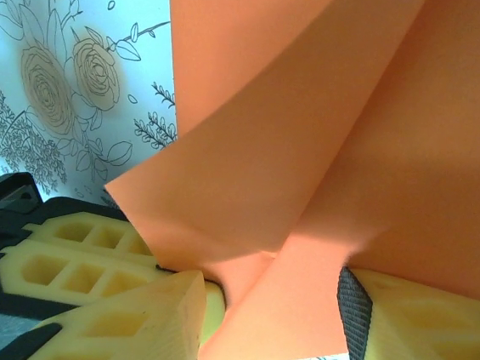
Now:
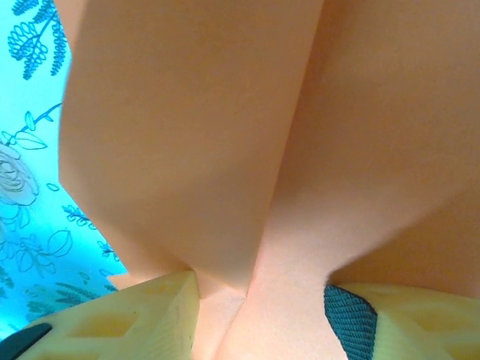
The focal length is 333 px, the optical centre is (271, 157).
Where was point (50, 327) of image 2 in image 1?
on the gripper
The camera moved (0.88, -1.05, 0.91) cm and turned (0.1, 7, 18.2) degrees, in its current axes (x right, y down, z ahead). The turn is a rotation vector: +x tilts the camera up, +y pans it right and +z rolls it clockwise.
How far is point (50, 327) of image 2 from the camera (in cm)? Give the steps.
Same point in image 1: it moves with the camera, so can't triangulate
Estimated depth ≈ 6.1 cm
